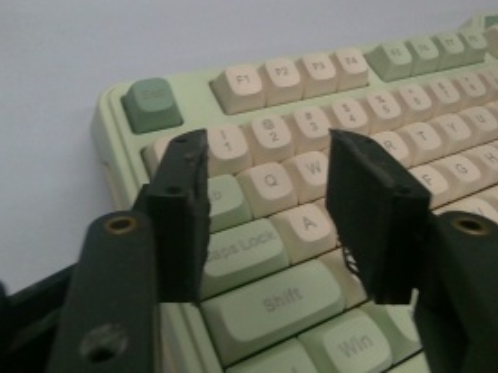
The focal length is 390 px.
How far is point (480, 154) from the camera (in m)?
0.165
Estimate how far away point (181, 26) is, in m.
0.245
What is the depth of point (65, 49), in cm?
21.4
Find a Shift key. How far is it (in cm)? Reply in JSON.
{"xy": [257, 314], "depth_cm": 10.8}
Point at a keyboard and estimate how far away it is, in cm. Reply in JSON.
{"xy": [461, 96], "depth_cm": 18.7}
